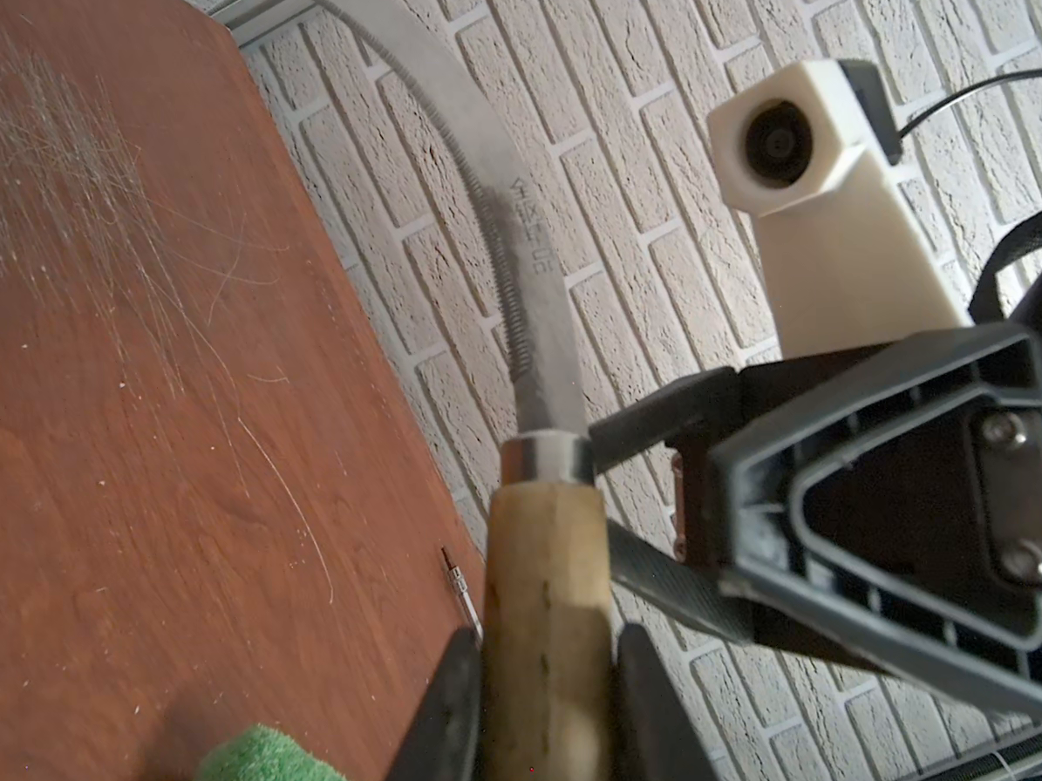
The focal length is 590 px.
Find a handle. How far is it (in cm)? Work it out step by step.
Position in the image: (550, 564)
Edge pixels: (484, 648), (610, 648)
Apparent size = 610 − 484 = 126 px
True size ≈ 1.7 cm
Depth = focal length × true size / apparent size = 590 × 1.7 / 126 = 8.0 cm
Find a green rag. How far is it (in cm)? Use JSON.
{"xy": [260, 775], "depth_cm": 20.4}
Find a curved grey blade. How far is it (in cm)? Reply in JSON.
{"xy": [539, 364], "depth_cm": 9.0}
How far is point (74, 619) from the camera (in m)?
0.206
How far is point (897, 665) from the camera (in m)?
0.100
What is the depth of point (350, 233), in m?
0.612
